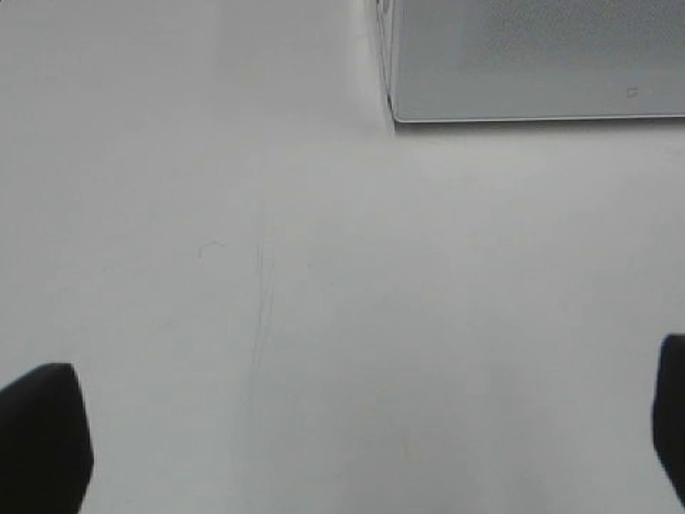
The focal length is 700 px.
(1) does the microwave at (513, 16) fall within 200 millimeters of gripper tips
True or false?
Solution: False.
